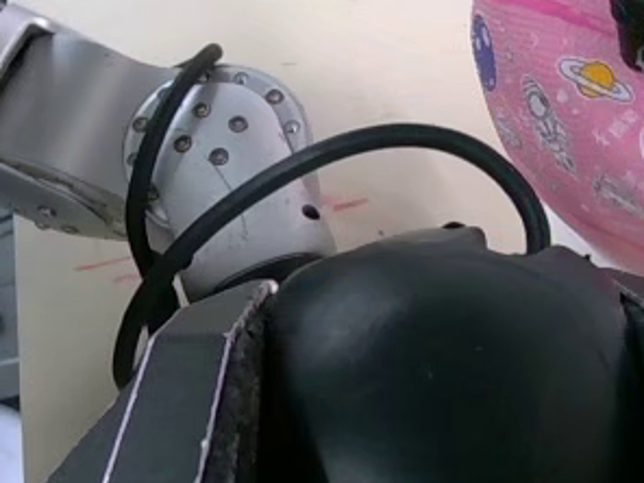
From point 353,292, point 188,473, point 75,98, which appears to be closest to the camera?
point 188,473

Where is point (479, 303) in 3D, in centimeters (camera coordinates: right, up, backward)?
(1.5, -0.6, -7.8)

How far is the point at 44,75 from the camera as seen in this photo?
0.272 meters

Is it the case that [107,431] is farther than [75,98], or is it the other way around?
[75,98]

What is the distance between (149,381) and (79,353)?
0.858ft

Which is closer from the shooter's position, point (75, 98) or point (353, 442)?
point (353, 442)

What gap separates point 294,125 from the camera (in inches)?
10.76

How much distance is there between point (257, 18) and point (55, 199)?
20.9 cm

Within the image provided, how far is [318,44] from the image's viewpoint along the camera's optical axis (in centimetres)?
43.1

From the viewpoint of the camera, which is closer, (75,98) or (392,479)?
(392,479)

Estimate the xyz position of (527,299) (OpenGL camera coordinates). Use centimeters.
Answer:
(1.9, -0.5, -8.0)

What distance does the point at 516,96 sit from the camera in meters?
0.268

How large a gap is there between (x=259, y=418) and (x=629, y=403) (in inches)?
1.33

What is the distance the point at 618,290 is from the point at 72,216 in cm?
23.5

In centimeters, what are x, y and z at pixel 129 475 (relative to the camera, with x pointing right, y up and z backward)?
(-1.4, -1.7, -6.3)

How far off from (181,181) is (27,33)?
6.9 centimetres

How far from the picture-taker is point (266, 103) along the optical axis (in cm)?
27.1

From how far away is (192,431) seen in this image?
66 millimetres

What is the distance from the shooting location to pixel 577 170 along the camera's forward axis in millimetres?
259

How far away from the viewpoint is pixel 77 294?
34.0 centimetres

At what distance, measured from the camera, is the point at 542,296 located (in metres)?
0.080

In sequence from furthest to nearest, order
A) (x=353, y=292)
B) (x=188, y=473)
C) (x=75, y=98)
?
(x=75, y=98) > (x=353, y=292) > (x=188, y=473)
